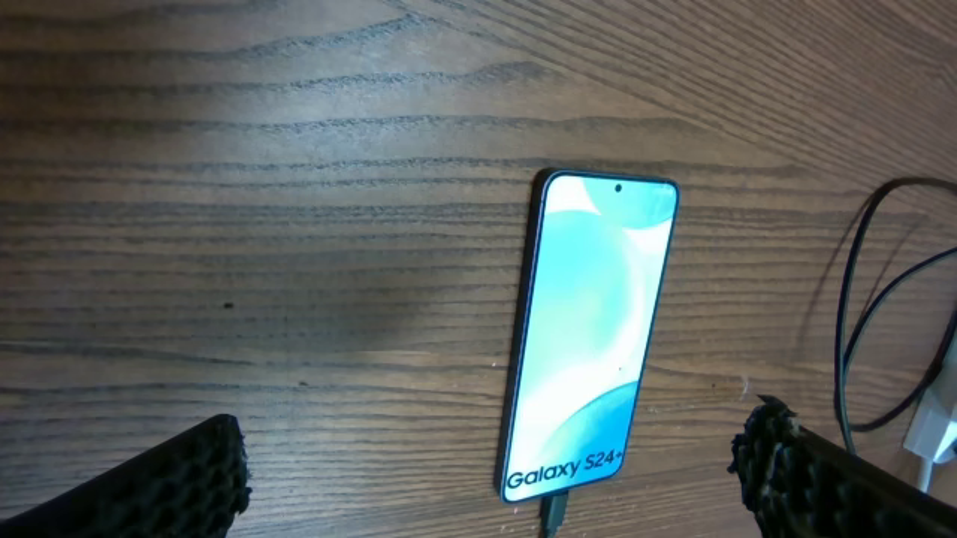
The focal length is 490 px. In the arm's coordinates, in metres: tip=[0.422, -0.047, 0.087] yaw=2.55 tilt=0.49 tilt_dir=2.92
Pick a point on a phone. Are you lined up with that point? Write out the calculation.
Phone: at (603, 215)
Where the gripper would land: (359, 295)
Offset right in the picture ~ 0.101 m
Offset up in the picture ~ 0.024 m
Picture right, in the arm's axes = (cos(yaw), sin(yaw)) = (cos(2.55), sin(2.55)) = (-0.830, 0.558)
Picture up, in the arm's axes = (-sin(yaw), cos(yaw)) = (-0.558, -0.830)
Move = offset right * picture right + offset up * picture up = 0.101 * (-0.830, 0.558) + 0.024 * (-0.558, -0.830) = (-0.097, 0.036) m
New position = tip + move = (0.422, -0.047) + (-0.097, 0.036) = (0.325, -0.011) m
Length of the move = sqrt((-0.097)**2 + 0.036**2) = 0.103 m
Lined up (within 0.02 m)? 0.103 >= 0.02, so no
